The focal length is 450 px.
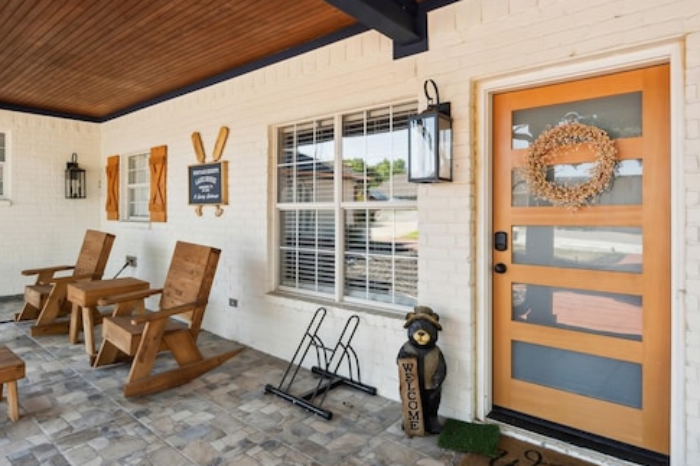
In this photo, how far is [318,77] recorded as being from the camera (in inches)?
148

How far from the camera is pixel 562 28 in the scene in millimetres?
2607

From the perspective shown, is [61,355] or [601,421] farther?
[61,355]

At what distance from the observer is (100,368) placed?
379 centimetres

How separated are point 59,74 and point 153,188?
5.30 ft

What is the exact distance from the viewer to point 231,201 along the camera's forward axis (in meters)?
4.59

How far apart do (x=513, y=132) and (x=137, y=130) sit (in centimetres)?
505

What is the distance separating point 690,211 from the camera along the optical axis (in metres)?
2.30

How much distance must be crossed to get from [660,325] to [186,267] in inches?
136

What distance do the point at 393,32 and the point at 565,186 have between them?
4.82 ft

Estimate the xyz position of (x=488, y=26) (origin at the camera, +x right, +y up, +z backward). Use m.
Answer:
(0.87, 1.30, -2.84)

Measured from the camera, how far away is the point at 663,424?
8.36 feet

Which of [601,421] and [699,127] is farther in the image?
[601,421]

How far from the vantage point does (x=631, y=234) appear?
8.54ft

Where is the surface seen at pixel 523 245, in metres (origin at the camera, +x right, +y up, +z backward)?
(1.09, -0.08, -2.93)

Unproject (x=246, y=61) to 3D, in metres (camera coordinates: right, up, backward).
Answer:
(-1.02, 1.67, -4.28)

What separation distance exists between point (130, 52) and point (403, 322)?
3.39 metres

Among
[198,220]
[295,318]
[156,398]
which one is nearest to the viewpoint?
[156,398]

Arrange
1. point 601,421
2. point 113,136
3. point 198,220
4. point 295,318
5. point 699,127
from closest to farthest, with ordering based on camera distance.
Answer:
point 699,127, point 601,421, point 295,318, point 198,220, point 113,136

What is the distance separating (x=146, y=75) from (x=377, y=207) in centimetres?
302

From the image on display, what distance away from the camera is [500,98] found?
117 inches

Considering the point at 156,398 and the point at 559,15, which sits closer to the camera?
the point at 559,15

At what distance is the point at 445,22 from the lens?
118 inches
